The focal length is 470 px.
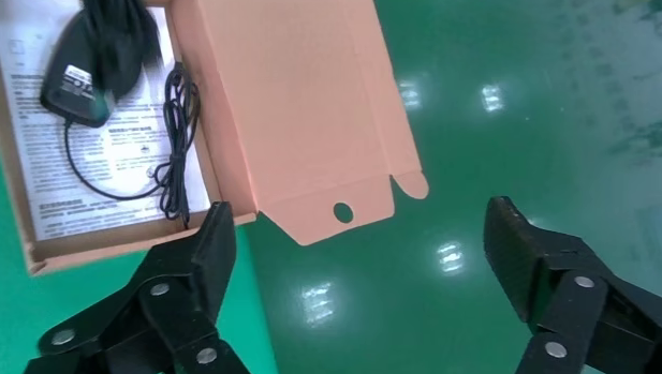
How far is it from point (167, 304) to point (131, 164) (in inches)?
14.27

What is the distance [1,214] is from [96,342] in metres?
0.33

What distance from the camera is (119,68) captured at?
41.8 cm

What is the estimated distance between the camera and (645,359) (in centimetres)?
9.6

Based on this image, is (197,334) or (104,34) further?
(104,34)

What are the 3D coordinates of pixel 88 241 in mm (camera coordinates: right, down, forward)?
(-203, 46, 389)

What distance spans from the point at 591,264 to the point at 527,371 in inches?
1.88

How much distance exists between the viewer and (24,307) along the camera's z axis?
34.6 centimetres

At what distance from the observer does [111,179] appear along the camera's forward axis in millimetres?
413

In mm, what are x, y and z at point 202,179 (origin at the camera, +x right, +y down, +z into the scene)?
(-128, -7, 466)

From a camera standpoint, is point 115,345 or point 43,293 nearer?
point 115,345

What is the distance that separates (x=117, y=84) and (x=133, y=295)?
14.46 inches

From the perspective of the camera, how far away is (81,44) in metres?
0.41

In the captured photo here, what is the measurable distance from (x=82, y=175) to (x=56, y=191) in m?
0.03

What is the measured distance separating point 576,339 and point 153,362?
89 mm

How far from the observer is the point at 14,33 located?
15.57 inches

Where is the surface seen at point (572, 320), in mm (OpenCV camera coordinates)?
(48, 27, 91)

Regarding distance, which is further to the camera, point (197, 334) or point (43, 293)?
point (43, 293)

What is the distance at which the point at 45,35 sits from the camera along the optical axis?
411 millimetres

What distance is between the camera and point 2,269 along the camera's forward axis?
34.4 centimetres

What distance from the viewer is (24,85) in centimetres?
39.0
